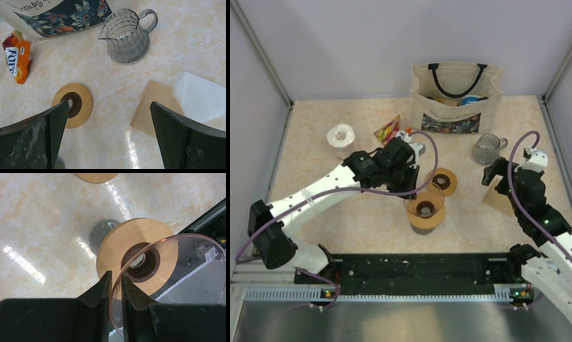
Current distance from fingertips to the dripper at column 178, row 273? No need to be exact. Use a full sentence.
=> Measured at the fingertips, my distance to the dripper at column 178, row 273 is 3 in.
